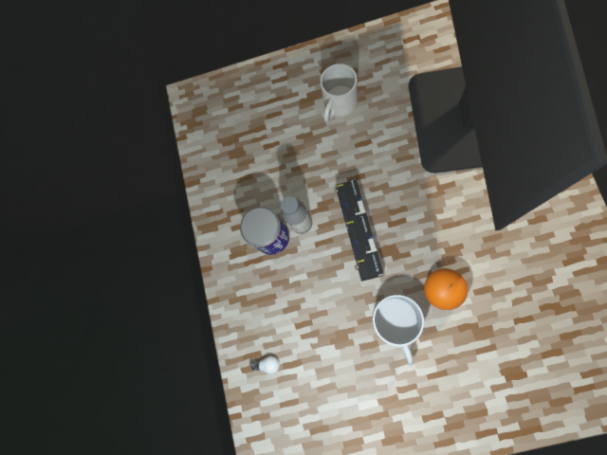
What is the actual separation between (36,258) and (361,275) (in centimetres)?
151.9

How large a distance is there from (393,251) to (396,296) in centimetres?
11.9

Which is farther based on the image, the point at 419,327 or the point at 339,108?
the point at 339,108

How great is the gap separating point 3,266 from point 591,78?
2.415 metres

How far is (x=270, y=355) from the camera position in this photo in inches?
31.62

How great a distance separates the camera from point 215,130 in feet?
3.019

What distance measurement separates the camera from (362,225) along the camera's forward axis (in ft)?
2.598

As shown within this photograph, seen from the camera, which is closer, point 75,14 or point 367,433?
point 367,433

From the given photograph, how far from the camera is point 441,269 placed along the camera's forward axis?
74.5 centimetres

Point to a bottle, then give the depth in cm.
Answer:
(296,215), 72.8 cm

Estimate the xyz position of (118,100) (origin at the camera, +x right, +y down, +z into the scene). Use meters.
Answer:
(-0.804, -0.549, 1.805)

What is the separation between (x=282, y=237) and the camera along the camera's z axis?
2.548ft

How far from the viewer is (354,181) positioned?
81.2 cm

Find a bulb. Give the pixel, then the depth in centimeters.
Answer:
(266, 365), 76.9 centimeters

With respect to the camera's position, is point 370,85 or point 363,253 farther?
point 370,85

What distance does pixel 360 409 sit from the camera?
2.498ft

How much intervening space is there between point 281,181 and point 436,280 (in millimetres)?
368

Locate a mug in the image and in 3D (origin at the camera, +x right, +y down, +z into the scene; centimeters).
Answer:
[398,322], at (17.8, 17.8, 77.9)

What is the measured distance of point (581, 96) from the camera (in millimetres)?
402

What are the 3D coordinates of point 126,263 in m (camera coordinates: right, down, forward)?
(-0.698, 0.144, 1.642)
